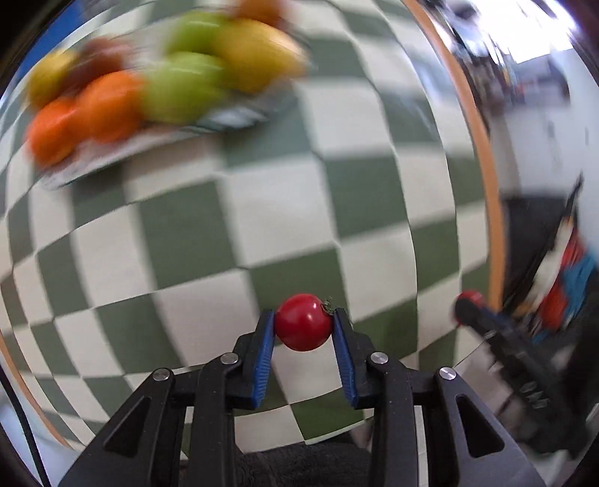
the small red tomato at (304,327), width
~0.028 m

Tell me the distance from the camera to the checked tablecloth at (262,210).
~0.175 m

Taking depth into account, what's the distance between the checked tablecloth at (262,210) and the plate at (232,118)?
~0.075 m

